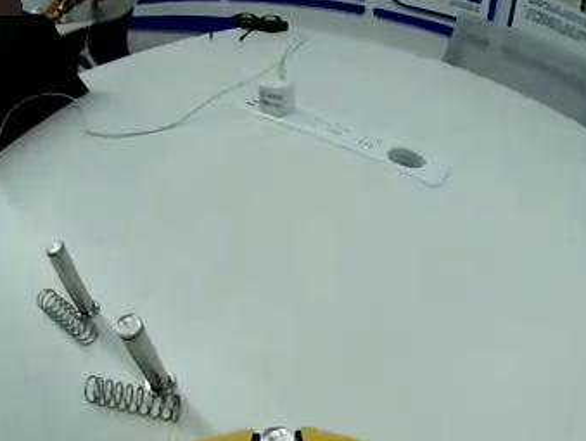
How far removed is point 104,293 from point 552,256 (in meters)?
0.364

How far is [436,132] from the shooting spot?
1.434ft

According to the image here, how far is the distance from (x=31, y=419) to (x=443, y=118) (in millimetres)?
560

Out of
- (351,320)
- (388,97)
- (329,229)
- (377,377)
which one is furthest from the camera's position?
(388,97)

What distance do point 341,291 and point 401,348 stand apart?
2.12 inches

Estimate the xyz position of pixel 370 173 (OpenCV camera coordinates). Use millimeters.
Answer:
(74, -45, 342)

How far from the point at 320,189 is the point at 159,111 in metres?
0.267

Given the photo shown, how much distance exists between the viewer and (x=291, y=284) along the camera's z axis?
0.230 meters

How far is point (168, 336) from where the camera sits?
19.3 centimetres

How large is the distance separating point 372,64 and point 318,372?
0.658m

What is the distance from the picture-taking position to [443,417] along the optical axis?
0.161 metres

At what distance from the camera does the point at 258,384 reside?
17.4 cm

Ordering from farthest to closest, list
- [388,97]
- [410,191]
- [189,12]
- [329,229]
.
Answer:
[189,12]
[388,97]
[410,191]
[329,229]

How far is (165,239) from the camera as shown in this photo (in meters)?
0.256

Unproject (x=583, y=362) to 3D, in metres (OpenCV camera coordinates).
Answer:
(0.210, 0.093, 0.183)

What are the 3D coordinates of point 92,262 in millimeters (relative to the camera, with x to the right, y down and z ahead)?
(-145, 27, 235)

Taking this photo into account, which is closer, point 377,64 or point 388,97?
point 388,97

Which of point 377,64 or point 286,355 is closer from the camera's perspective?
point 286,355

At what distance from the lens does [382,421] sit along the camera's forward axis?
0.160m

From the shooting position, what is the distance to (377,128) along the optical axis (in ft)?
1.395

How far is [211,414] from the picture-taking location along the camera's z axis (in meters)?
0.159

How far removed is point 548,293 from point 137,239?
1.066ft

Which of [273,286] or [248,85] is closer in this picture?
[273,286]
